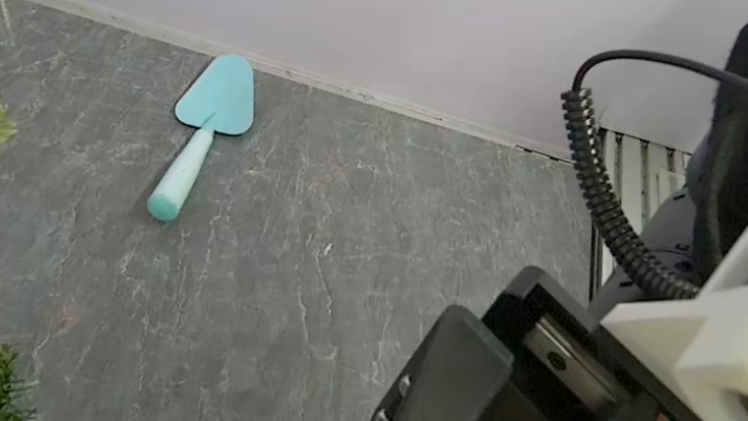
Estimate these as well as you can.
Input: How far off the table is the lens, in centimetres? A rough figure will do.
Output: The camera is at 49 centimetres.
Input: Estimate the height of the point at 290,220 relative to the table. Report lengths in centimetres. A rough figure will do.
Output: Its height is 0 centimetres.
